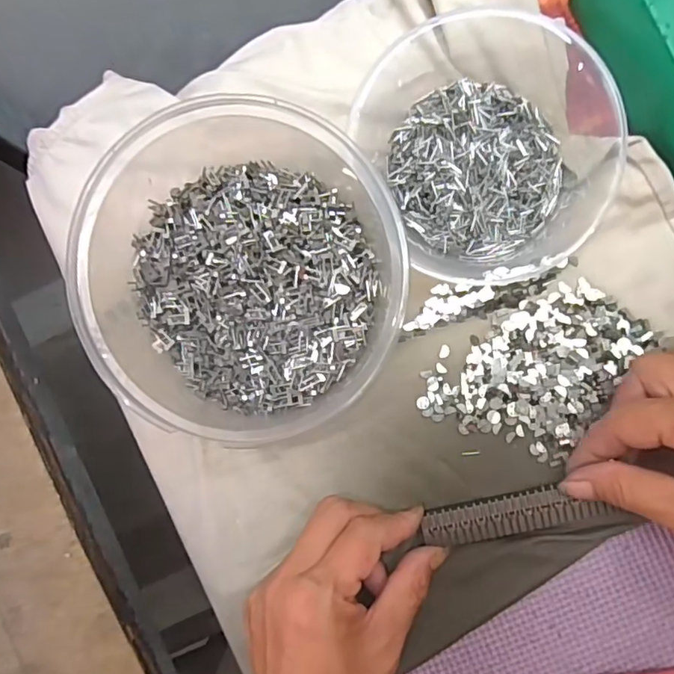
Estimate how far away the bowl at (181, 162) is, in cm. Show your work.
Edges: (235, 93), (235, 446)
Real size ~ 16.2 cm
Size in pixels = 446 - 93 = 353 px
Focal length ~ 550 px
Distance from the camera = focal length * real size / size in pixels = 550 * 16.2 / 353 = 25.2 cm
